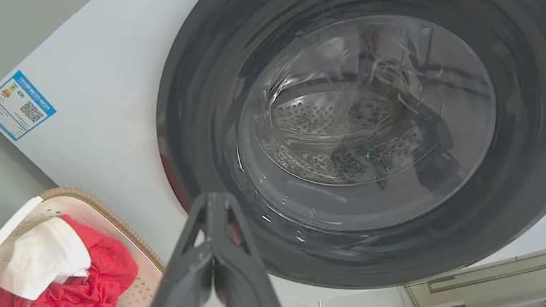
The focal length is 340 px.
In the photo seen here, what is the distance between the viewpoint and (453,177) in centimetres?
49.5

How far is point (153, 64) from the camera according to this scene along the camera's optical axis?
0.42 m

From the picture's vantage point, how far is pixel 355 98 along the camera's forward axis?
47.3cm

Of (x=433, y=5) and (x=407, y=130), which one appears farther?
(x=407, y=130)

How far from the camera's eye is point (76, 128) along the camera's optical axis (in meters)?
0.47

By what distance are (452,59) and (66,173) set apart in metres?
0.55

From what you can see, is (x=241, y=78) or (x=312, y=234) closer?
(x=241, y=78)

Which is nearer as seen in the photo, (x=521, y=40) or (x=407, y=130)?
(x=521, y=40)

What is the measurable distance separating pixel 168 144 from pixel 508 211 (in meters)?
0.44

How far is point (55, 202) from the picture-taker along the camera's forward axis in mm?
406

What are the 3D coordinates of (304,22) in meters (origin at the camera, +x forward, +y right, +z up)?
(0.393, 0.032, 0.137)

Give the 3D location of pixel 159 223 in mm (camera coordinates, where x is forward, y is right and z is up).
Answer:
(564, -192, -120)

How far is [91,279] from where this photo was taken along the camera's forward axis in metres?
0.41

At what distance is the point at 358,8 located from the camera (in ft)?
1.27

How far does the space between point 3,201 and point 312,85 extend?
1.633 ft

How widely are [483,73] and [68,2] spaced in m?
0.89

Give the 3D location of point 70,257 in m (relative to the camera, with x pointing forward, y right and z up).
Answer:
(0.382, -0.249, -0.128)

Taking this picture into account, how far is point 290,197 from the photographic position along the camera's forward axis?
0.54m

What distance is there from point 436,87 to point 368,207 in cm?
19.5

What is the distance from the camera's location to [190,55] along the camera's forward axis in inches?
15.31

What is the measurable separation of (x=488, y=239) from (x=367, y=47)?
0.31 m
